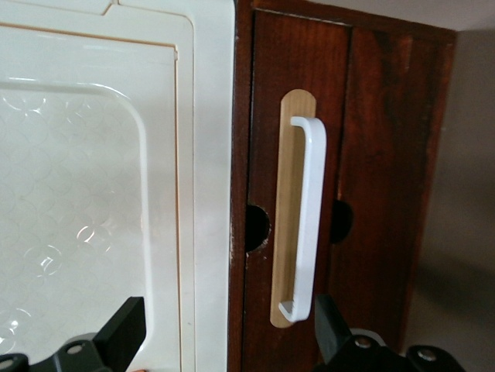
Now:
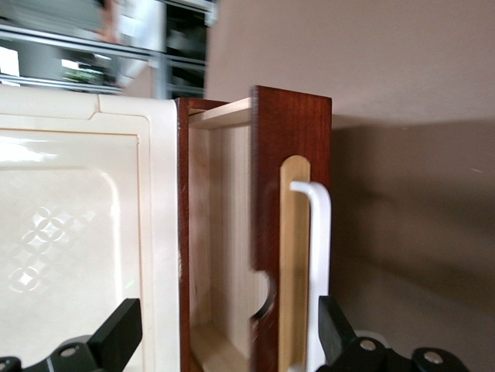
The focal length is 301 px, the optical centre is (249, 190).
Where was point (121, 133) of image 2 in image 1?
[151, 42]
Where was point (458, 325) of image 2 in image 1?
out of view
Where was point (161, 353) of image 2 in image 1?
[203, 355]
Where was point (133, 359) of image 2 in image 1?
[167, 359]
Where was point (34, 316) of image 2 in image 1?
[39, 295]
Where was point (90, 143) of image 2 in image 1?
[106, 55]
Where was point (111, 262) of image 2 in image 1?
[138, 232]
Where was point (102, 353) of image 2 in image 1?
on the gripper
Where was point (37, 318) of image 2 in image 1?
[43, 297]
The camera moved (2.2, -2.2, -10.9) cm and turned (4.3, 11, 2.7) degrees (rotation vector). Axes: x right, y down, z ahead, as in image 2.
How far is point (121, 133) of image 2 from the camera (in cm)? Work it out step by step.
Same point in image 1: (151, 42)
Lens distortion: small
Corrected for the turn = (151, 42) rotated by (-4.3, -11, -2.7) degrees = (80, 64)
Parallax in y = 64 - 133 = -69 px
Pixels from centre = 64 - 190 = -126 px
Depth = (focal length * move down - pixels from centre * move ahead) / parallax = (301 * (-2.2) - (-126) * (-10.9)) / (-69) = (-662.2 - 1373.4) / (-69) = -2035.6 / (-69) = 29.5 cm
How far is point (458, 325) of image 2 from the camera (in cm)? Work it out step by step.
Same point in image 1: out of view, so can't triangulate
Depth ≈ 27.5 cm
